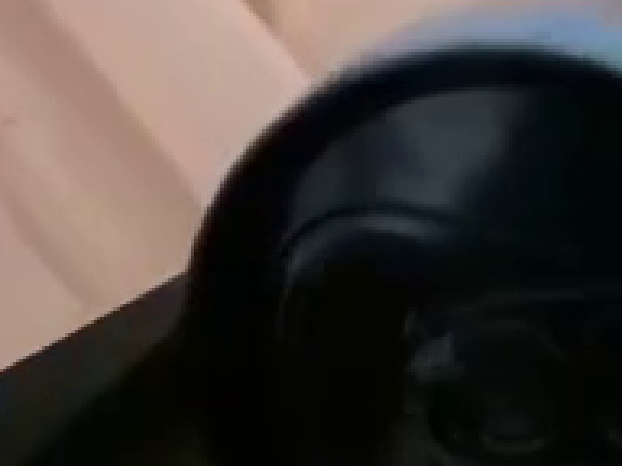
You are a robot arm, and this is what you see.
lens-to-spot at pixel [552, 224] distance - 8.0 cm.
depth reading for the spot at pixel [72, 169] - 27.3 cm.
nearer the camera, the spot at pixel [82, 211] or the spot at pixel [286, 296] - The spot at pixel [286, 296].
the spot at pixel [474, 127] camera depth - 8.1 cm.
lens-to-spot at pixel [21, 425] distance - 7.6 cm.
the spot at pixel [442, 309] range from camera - 8.5 cm.
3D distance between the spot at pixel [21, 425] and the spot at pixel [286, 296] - 2.3 cm.
